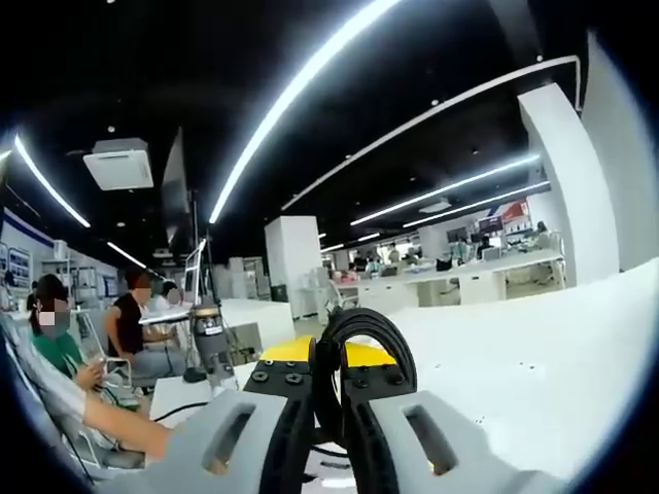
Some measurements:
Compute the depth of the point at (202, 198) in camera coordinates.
3.49 m
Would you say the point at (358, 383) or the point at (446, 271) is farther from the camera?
The point at (446, 271)
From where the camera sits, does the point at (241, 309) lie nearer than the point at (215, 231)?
Yes
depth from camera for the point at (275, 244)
4.70 m
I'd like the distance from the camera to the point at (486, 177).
3.44 m
